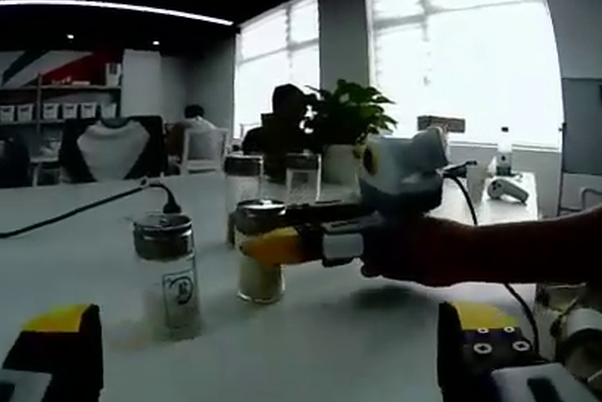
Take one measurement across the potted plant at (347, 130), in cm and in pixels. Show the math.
Real size ≈ 28.9 cm
Endpoints: (312, 142), (389, 117)
Size in pixels = sqrt((389 - 312)^2 + (142 - 117)^2) = 81 px
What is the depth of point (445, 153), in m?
0.230
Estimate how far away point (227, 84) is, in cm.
456.0
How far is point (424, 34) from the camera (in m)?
2.260
